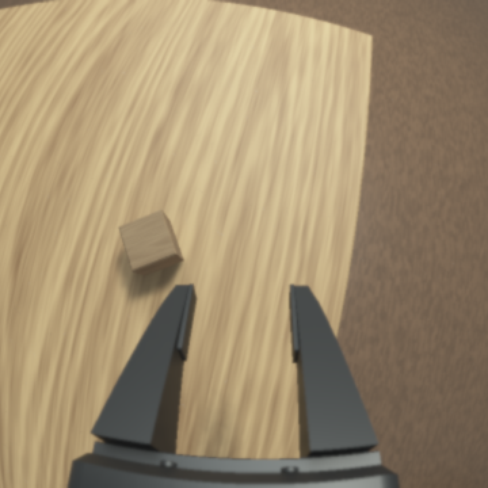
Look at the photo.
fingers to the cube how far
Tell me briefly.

Something like 11.8 centimetres.

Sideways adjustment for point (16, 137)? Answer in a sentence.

My estimate is 26.3 centimetres to the left.

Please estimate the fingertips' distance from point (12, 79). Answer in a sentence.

Distance is 41.0 centimetres.

